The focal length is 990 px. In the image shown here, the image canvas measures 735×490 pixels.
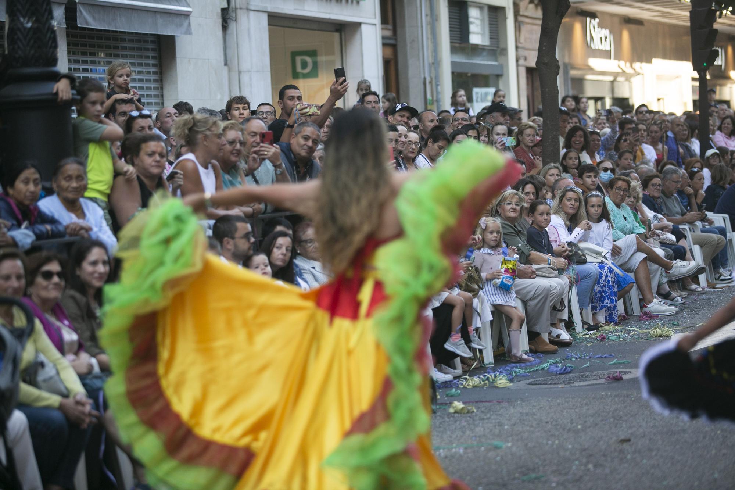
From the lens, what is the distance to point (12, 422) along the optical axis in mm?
4766

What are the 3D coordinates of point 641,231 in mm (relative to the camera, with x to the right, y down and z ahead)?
(3582, -183, 12984)

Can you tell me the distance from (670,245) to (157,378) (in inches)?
411

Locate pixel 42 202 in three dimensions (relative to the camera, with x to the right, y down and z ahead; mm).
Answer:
(-2066, -269, 6320)

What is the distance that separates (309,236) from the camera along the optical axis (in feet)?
26.0

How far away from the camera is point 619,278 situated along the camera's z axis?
1156 centimetres

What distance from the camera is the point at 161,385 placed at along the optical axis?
4531mm

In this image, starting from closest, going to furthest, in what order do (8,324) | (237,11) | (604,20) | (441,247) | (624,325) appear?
(441,247)
(8,324)
(624,325)
(237,11)
(604,20)

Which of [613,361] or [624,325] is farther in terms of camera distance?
[624,325]

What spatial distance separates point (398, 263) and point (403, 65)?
18.3 m

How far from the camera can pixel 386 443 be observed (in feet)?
12.9

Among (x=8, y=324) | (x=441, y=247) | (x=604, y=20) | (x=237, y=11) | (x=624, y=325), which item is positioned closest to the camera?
(x=441, y=247)

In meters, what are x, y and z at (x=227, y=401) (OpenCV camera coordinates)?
(-0.62, 0.70, 4.41)

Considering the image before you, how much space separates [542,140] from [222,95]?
515cm

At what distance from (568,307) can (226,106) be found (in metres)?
4.44

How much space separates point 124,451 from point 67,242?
143 cm

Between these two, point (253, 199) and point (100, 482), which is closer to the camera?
point (253, 199)

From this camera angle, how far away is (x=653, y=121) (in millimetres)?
18578

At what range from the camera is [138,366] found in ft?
15.0

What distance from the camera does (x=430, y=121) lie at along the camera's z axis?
13938mm

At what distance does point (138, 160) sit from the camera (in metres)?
7.20

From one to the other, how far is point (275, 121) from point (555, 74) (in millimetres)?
5890

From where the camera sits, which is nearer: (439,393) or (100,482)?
(100,482)
